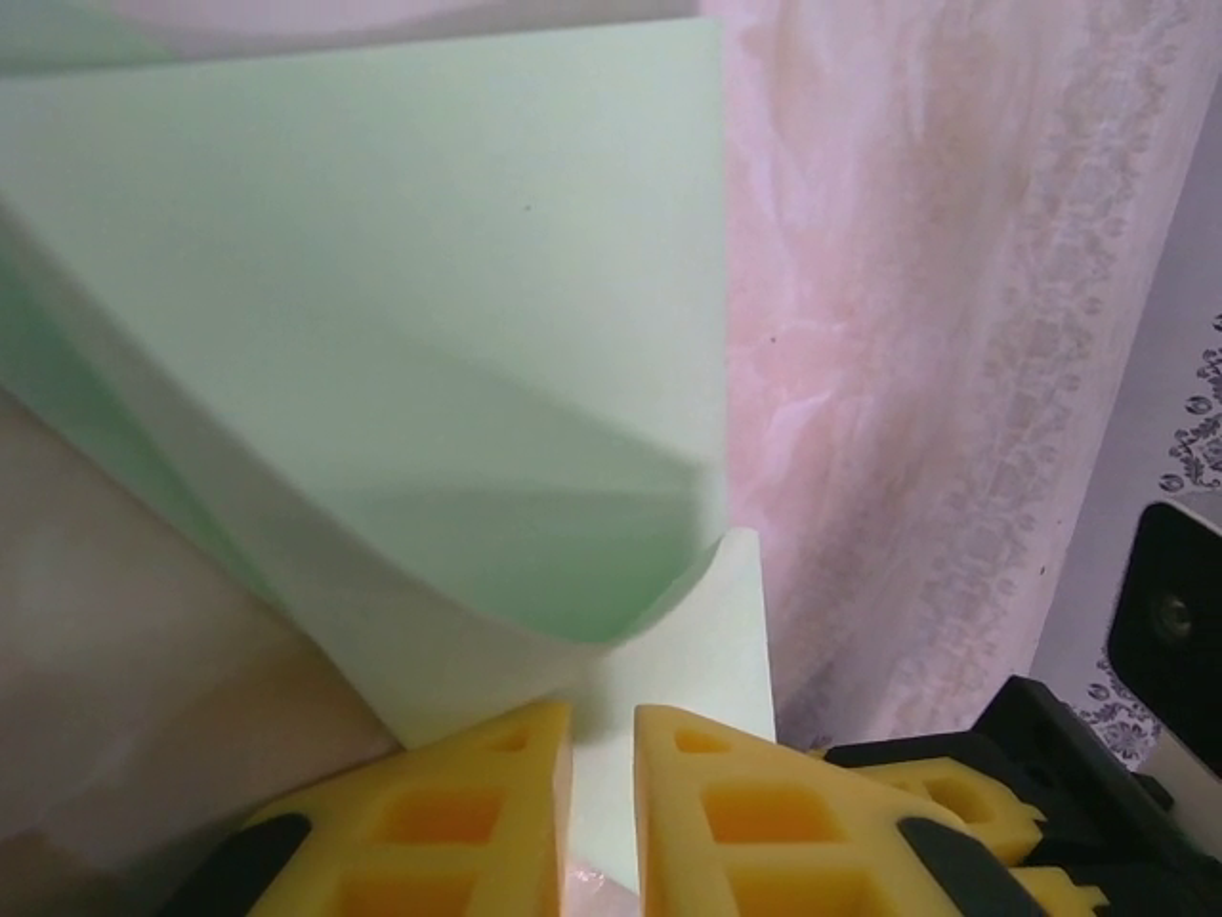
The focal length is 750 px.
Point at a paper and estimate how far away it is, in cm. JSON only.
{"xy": [375, 310], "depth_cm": 6.2}
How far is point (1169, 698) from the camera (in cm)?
13.0
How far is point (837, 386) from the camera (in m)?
0.139
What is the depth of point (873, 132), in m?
0.122
